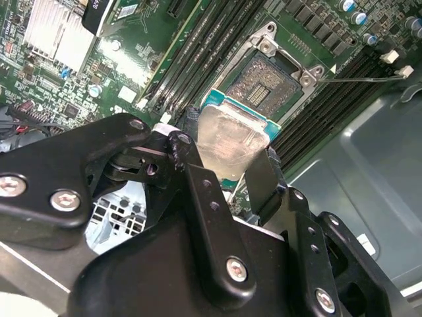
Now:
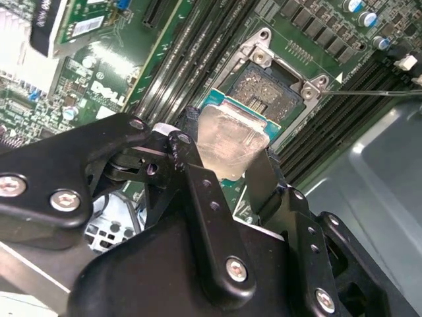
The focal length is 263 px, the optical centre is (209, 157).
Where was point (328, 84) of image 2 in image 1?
[324, 74]
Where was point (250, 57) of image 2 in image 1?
[257, 47]
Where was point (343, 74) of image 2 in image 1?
[336, 65]
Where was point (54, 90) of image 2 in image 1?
[82, 69]
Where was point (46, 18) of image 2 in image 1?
[99, 2]
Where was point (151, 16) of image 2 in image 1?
[175, 7]
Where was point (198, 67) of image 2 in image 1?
[212, 54]
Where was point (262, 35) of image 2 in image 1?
[268, 28]
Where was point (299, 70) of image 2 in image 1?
[299, 60]
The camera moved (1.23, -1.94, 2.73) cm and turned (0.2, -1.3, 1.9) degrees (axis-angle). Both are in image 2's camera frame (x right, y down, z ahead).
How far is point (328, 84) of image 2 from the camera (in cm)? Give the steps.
Same point in image 1: (324, 74)
Lens distortion: small
Without the rotation = (324, 74) rotated by (-0.2, 1.3, -1.9) degrees = (328, 70)
Disparity in y = 70 - 84 = -14 px
Pixels from centre = 70 - 157 = -87 px
Depth = (focal length * move down - pixels from centre * move ahead) / disparity = (263 * (-1.94) - (-87) * 2.73) / (-14) = (-510.22 - (-237.51)) / (-14) = -272.71 / (-14) = 19.5 cm
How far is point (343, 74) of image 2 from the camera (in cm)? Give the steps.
Same point in image 1: (336, 65)
Lens distortion: small
Without the rotation = (336, 65) rotated by (-0.2, 1.3, -1.9) degrees = (340, 61)
Disparity in y = 61 - 74 = -13 px
Pixels from centre = 61 - 157 = -96 px
Depth = (focal length * move down - pixels from centre * move ahead) / disparity = (263 * (-1.94) - (-96) * 2.73) / (-13) = (-510.22 - (-262.08)) / (-13) = -248.14 / (-13) = 19.1 cm
